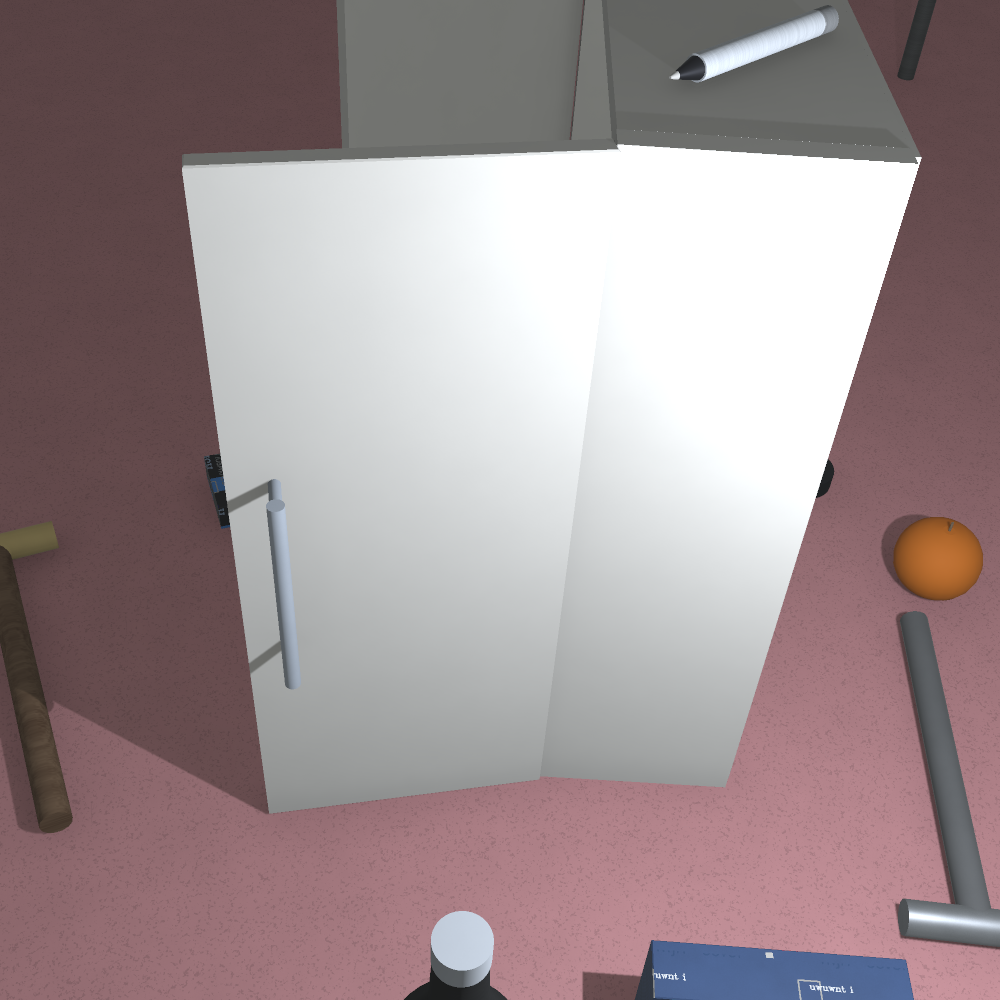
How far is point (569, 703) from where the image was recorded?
0.94 meters

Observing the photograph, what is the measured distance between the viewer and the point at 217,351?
0.66 meters

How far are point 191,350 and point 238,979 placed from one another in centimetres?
76.8

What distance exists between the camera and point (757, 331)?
70.0cm

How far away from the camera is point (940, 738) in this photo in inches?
40.29

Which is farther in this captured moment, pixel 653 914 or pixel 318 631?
pixel 653 914

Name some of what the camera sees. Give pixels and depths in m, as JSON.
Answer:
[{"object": "marker", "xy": [757, 44], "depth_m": 0.701}]

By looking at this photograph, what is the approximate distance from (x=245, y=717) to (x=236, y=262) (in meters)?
0.52

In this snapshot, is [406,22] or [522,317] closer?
[522,317]

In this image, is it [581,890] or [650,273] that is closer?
[650,273]

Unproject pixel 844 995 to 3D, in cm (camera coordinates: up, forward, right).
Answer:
(-32.1, 78.7, 22.3)

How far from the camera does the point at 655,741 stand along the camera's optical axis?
3.173 feet

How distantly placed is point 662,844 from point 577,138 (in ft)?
2.02

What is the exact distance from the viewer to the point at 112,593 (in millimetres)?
1127

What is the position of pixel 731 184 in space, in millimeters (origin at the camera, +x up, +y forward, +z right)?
(166, 638, 122)

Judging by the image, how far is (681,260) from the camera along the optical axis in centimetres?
67.0

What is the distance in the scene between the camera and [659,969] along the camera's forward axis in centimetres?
79.4

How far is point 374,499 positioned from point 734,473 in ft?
0.75
